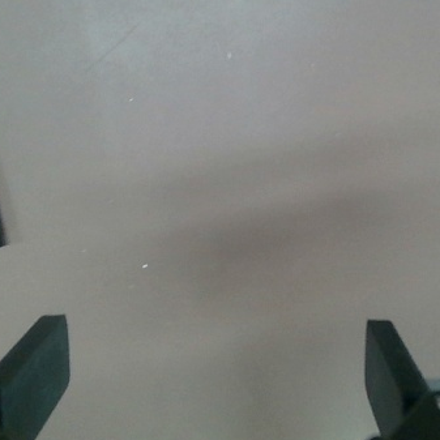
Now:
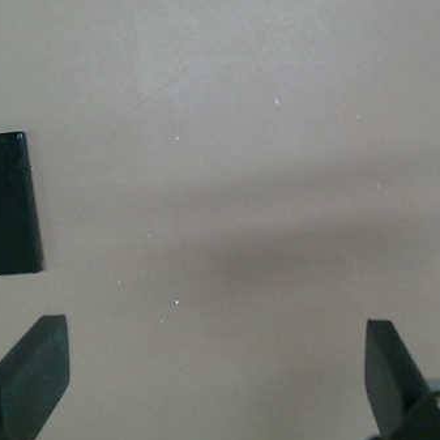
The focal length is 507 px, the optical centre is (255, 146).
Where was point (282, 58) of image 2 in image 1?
[232, 10]
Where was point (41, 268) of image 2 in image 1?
[3, 243]
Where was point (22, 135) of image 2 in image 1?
out of view
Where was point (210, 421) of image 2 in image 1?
[189, 380]
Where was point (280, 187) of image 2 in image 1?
[239, 142]
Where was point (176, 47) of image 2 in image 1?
[122, 6]
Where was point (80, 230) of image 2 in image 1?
[39, 201]
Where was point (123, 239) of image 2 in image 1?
[84, 207]
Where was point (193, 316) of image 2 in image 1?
[163, 279]
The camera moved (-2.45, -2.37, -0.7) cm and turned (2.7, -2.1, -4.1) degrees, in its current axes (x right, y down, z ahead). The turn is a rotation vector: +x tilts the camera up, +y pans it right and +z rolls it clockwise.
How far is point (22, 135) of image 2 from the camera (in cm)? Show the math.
Match in image 1: out of view, so can't triangulate
Depth by eye ≈ 54.7 cm
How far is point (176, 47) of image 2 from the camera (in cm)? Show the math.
Match in image 1: (122, 6)
Lens distortion: small
Corrected for the turn = (122, 6) rotated by (-2.7, 2.1, 4.1) degrees = (152, 24)
Parallax in x = 152 - 176 = -24 px
Pixels from centre = 152 - 255 = -103 px
Depth = (focal length * move right - pixels from centre * move ahead) / parallax = (507 * (-2.45) - (-103) * (-0.7)) / (-24) = (-1242.15 - 72.1) / (-24) = -1314.25 / (-24) = 54.8 cm
